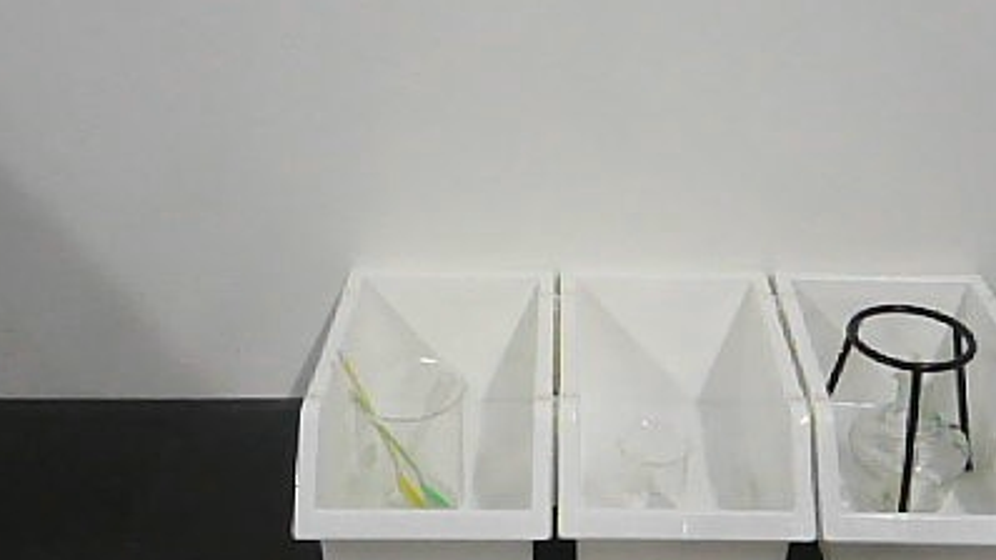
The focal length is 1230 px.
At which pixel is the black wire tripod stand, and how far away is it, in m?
(902, 306), 0.911 m
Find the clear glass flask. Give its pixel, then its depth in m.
(877, 468), 0.844 m
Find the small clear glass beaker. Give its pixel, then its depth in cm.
(651, 466), 87.3 cm
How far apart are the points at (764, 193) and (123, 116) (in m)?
0.461
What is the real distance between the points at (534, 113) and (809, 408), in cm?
28.3
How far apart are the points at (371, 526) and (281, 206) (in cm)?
27.1
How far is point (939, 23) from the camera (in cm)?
84.6
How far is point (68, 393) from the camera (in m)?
0.968
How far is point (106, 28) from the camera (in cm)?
84.8
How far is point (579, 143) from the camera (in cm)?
88.3
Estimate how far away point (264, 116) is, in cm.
86.7
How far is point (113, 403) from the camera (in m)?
0.964
